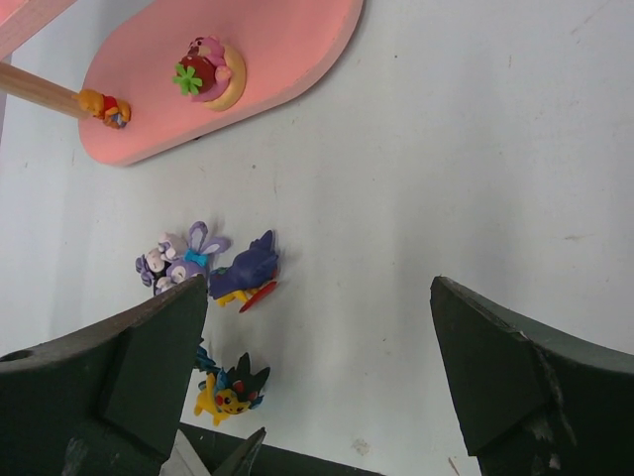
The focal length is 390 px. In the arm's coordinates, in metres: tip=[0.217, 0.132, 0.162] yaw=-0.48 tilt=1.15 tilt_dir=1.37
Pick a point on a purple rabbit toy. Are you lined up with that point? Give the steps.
Purple rabbit toy: pixel (190, 263)
Where the gripper would land if it went straight down: (429, 296)
Error right in the image ≈ -0.213 m
Error up in the image ≈ 0.036 m
Image right, in the arm's axes = (cos(yaw), sin(yaw)) = (cos(-0.48), sin(-0.48)) = (0.887, -0.462)
Image up, in the arm's axes = (-sin(yaw), cos(yaw)) = (0.462, 0.887)
Move = error right · image right + error up · image up = -0.213 · (0.887, -0.462) + 0.036 · (0.462, 0.887) = (-0.172, 0.130) m
New position = tip + move = (0.217, 0.132) + (-0.172, 0.130) = (0.045, 0.262) m
Distance to move = √((-0.172)² + 0.130²) = 0.216 m
Lined up (within 0.02 m)? 0.216 ≥ 0.02, so no
